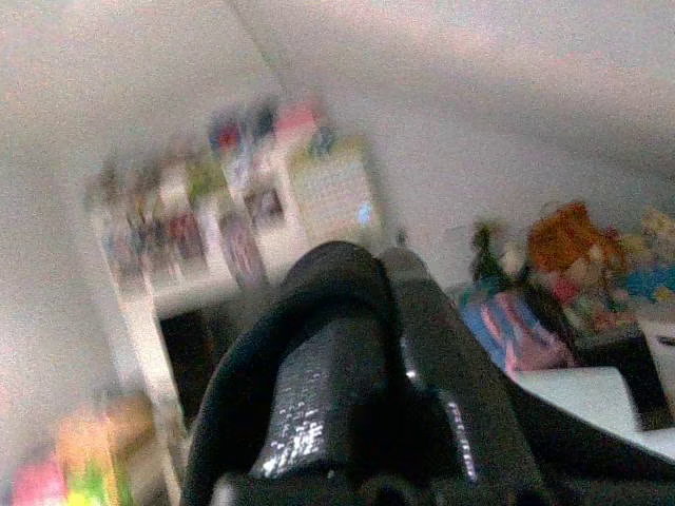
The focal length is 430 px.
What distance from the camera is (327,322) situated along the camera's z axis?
2.50 inches

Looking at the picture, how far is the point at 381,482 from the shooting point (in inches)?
2.59
